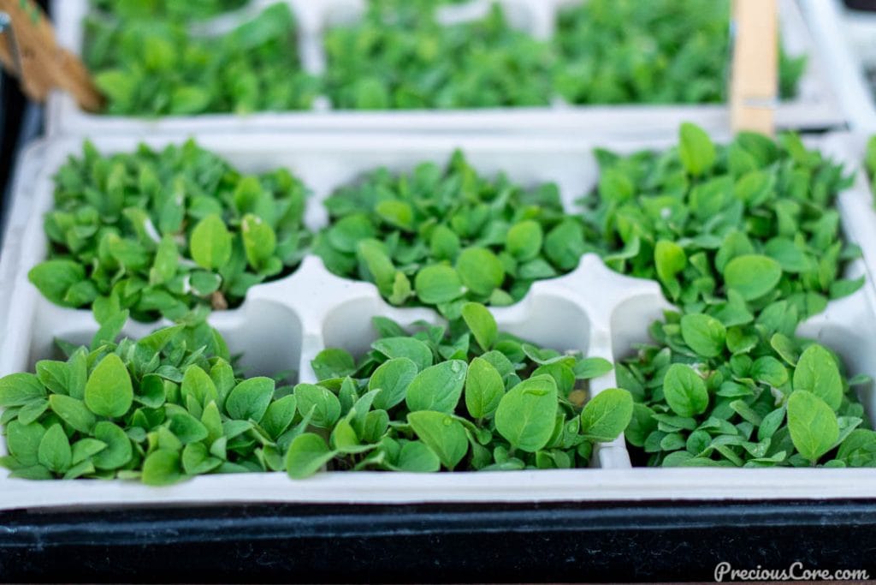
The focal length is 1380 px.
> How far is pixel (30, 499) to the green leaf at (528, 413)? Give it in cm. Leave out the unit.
9.6
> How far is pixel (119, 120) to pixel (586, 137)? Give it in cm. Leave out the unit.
12.4
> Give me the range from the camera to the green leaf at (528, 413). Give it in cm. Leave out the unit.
27.0
